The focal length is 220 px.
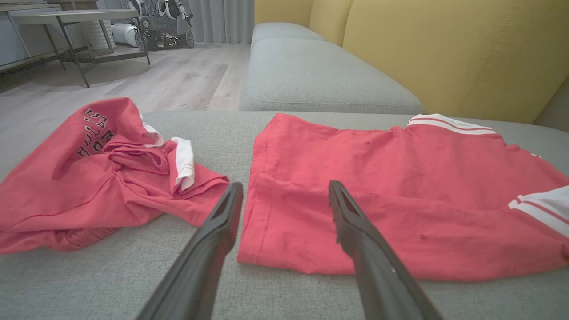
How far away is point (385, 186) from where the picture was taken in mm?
242

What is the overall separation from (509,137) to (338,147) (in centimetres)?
35.9

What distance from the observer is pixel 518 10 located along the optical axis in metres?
0.454

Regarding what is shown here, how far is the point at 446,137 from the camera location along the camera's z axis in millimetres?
320

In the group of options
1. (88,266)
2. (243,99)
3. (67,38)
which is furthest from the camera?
(67,38)

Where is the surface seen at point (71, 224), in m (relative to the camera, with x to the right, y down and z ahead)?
(-0.169, 0.044, 0.165)

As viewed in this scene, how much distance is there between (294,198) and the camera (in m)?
0.211

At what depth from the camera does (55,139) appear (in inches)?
7.79

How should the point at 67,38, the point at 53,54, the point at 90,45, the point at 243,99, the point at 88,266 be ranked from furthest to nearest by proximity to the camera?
the point at 90,45 → the point at 53,54 → the point at 67,38 → the point at 243,99 → the point at 88,266

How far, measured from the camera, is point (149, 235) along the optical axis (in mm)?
196

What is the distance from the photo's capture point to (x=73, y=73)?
5.794 feet

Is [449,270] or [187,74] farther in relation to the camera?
[187,74]

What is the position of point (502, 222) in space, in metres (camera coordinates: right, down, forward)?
(0.207, 0.051, 0.197)

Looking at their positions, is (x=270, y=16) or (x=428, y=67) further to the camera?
(x=270, y=16)

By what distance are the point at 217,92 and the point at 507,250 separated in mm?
1650

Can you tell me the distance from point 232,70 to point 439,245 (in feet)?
7.175

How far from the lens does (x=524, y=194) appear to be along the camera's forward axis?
25.2cm

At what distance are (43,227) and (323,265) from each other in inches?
8.78

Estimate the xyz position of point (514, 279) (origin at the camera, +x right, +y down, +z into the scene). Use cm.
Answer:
(20.3, 9.7, 17.9)

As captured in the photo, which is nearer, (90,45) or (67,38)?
(67,38)

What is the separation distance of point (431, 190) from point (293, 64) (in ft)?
2.283

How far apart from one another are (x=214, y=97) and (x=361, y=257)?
1582mm

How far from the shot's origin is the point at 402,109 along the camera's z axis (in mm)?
622
